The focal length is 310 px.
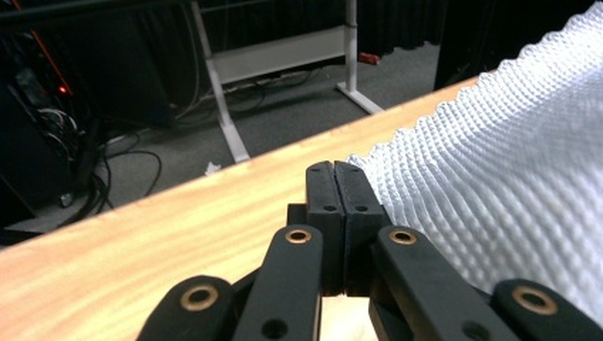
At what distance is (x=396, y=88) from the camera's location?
183.5cm

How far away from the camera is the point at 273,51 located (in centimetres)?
151.8

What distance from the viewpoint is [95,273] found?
11.19 inches

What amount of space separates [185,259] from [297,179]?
144mm

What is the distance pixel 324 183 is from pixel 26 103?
1.644 meters

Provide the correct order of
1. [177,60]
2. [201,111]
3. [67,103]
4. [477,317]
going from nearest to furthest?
[477,317], [67,103], [177,60], [201,111]

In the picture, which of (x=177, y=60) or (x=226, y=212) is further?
(x=177, y=60)

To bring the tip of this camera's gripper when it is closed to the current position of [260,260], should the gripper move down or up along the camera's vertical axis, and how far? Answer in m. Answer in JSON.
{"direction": "down", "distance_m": 0.074}

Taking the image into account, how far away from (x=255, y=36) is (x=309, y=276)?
1.924m

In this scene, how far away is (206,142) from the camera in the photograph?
1.562m

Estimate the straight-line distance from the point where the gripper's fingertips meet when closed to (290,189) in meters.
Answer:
0.233

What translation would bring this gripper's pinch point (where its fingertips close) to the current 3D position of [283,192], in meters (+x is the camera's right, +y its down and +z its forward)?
(-0.030, 0.016, 0.230)

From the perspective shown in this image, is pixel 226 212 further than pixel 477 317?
Yes

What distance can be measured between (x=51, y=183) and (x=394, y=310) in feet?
4.802

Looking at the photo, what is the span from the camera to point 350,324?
0.754 feet

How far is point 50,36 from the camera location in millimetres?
1382

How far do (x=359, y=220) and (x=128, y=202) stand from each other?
140.6 cm

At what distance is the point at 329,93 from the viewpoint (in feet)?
6.077

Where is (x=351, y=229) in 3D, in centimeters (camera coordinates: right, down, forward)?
(1.3, 1.5, 8.1)

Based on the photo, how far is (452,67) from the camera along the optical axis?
1.334m

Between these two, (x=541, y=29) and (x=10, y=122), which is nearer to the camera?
(x=10, y=122)

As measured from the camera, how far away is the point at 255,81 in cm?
196.8

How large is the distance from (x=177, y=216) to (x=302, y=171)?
14.7 centimetres

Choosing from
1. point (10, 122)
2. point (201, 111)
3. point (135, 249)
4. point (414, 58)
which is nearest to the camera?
point (135, 249)

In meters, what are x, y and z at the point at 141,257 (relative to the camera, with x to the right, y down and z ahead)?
(-0.153, 0.083, 0.293)

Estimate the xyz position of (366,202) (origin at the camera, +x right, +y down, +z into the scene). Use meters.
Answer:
(0.018, 0.009, 0.086)

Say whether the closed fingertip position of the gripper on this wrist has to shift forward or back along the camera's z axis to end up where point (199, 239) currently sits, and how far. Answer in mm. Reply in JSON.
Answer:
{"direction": "forward", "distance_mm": 190}
